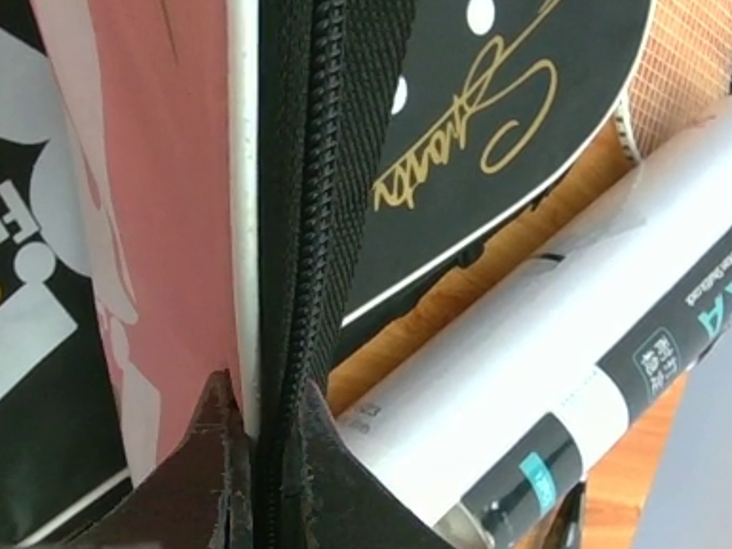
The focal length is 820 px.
Camera-to-zip at (312, 173) range (centimetres)?
11
How far away from the viewer does the point at (540, 259) sit (centimetres)?
45
checking depth order, the point at (628, 90) or the point at (459, 432) nearer the camera?
point at (459, 432)
Give me the depth of the point at (379, 356). Answer in centimetres.
41
